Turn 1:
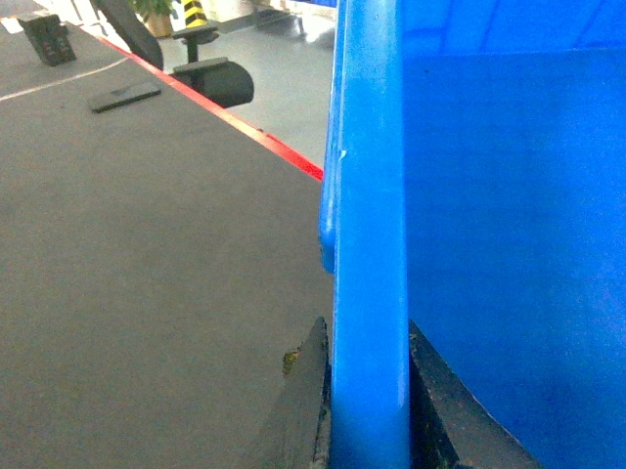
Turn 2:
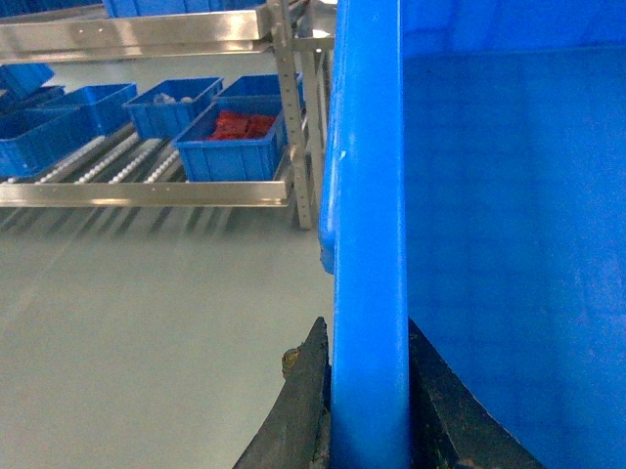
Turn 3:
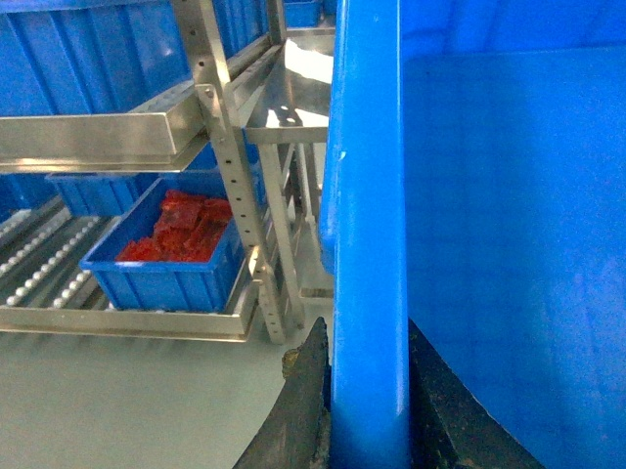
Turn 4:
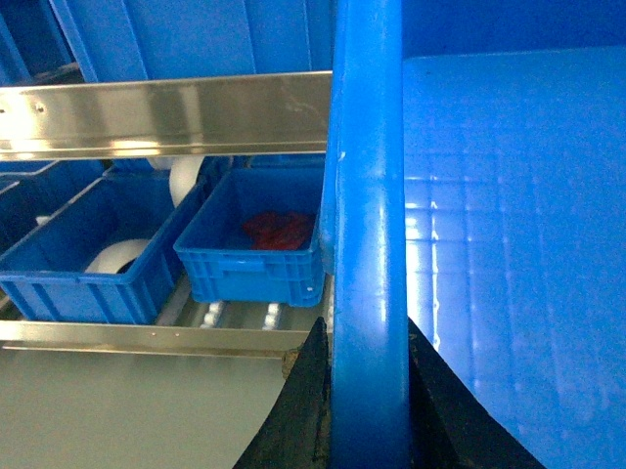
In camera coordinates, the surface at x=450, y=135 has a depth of 26 centimeters.
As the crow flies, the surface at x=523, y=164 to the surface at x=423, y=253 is 9 centimeters.
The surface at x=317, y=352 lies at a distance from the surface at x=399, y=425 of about 2 centimeters.
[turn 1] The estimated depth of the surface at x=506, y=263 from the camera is 24 centimeters.
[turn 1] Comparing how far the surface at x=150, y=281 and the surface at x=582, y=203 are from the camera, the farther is the surface at x=150, y=281.
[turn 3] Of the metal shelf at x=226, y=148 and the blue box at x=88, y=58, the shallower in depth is the blue box.
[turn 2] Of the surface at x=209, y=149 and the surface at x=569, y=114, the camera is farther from the surface at x=209, y=149.
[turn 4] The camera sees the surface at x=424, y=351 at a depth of 8 centimeters.
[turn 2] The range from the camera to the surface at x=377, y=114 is 9 centimeters.
